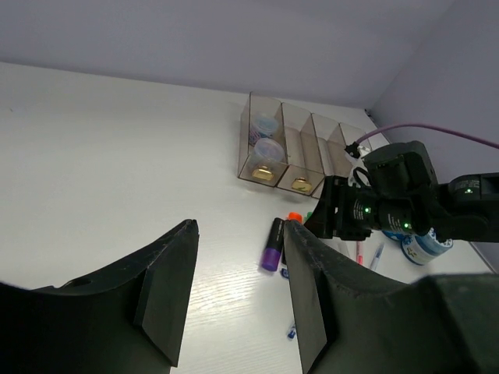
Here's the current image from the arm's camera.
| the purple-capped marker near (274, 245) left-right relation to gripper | Right. |
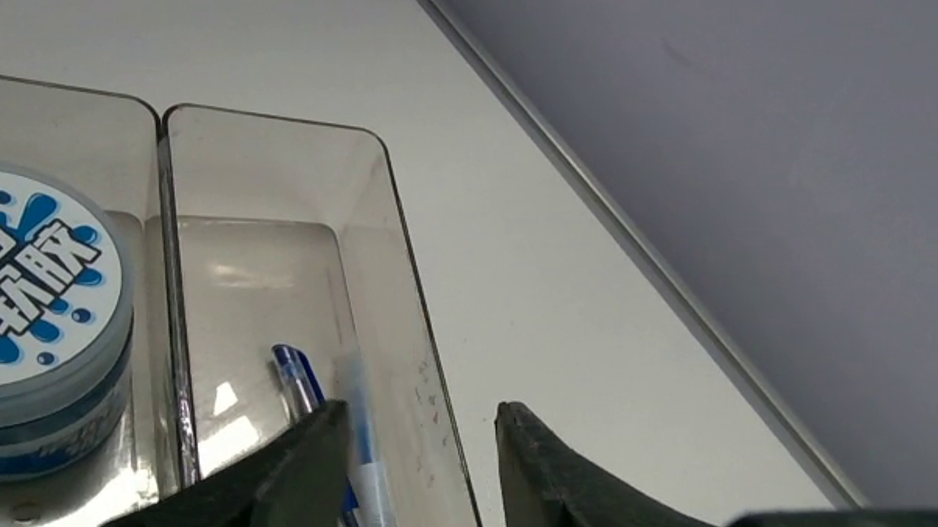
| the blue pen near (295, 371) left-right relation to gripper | Left. |
